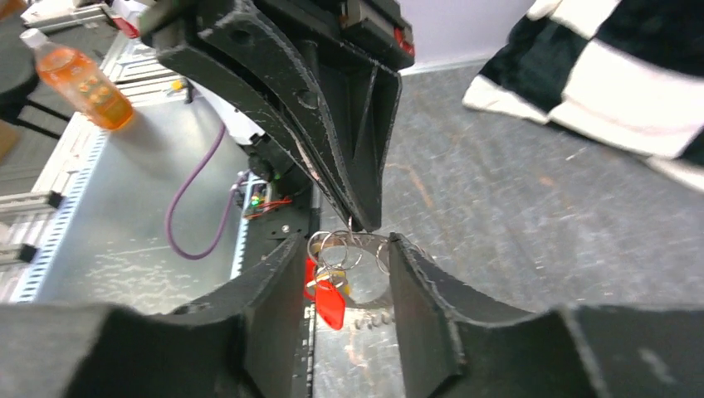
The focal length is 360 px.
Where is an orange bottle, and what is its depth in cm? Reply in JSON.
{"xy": [66, 70], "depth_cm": 63.3}
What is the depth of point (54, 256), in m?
0.606
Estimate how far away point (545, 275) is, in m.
0.448
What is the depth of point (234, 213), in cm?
58.2
